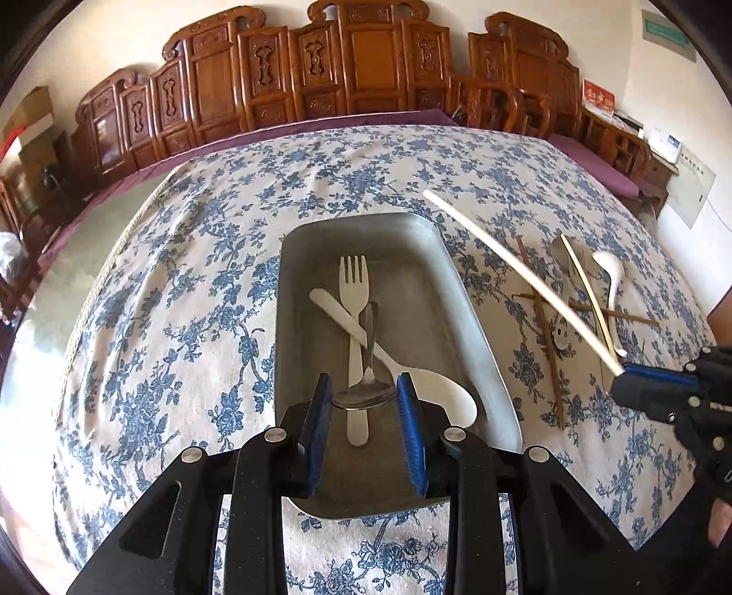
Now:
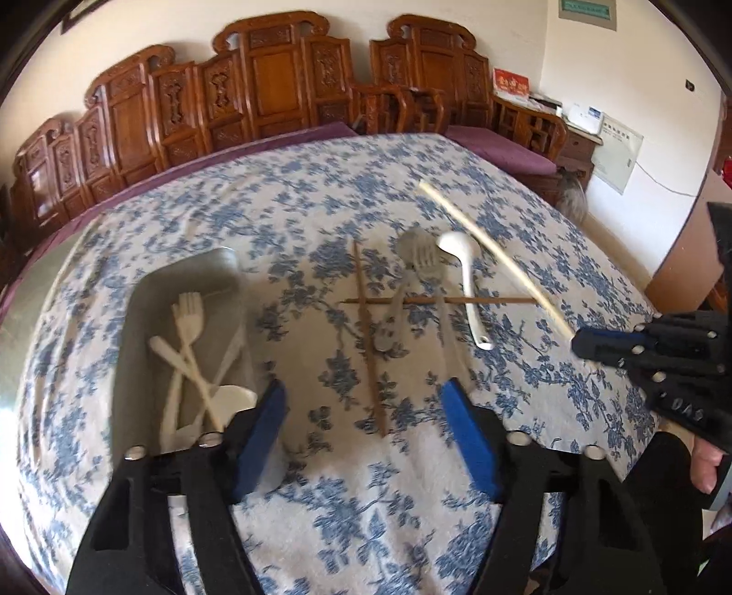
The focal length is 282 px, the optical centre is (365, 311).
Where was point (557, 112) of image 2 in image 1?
[639, 134]
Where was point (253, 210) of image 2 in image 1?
[394, 181]
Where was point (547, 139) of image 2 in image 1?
[631, 161]
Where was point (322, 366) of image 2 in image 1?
[510, 357]
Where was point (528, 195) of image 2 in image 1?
[632, 220]
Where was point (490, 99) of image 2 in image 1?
[579, 110]
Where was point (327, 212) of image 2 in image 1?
[478, 200]
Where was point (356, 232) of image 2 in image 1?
[510, 226]
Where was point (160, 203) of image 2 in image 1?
[268, 156]
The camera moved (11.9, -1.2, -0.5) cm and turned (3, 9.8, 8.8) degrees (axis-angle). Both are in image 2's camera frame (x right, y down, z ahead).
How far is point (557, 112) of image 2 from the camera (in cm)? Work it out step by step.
In image 1: (639, 134)
Lens distortion: too large to triangulate
Depth ≈ 108.6 cm
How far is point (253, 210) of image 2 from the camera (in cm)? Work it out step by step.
In image 1: (394, 181)
Lens distortion: too large to triangulate
Depth ≈ 37.7 cm
